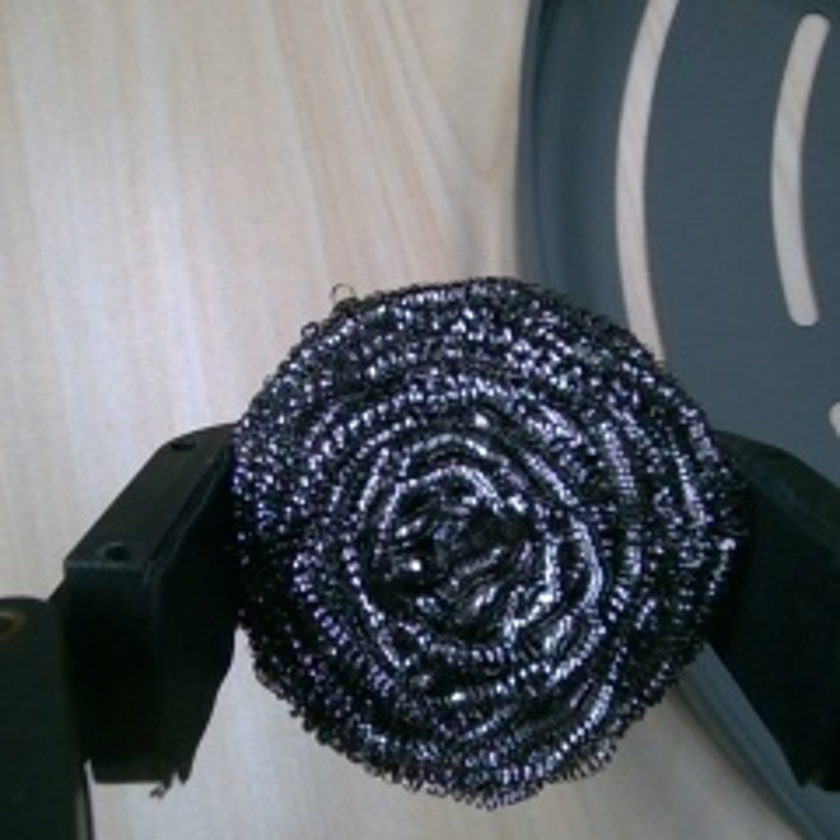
The span of the round steel-wool scourer from edge to edge is 4.7 cm.
The depth at the round steel-wool scourer is 6.7 cm.
